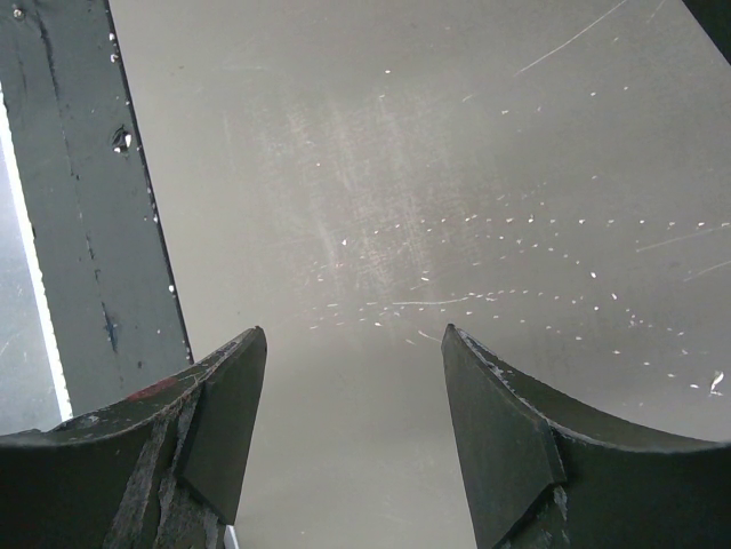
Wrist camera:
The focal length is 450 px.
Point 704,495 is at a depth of 42 mm.
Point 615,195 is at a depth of 247 mm.
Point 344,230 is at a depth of 291 mm.
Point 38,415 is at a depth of 353 mm.
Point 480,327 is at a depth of 267 mm.
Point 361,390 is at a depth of 287 mm.
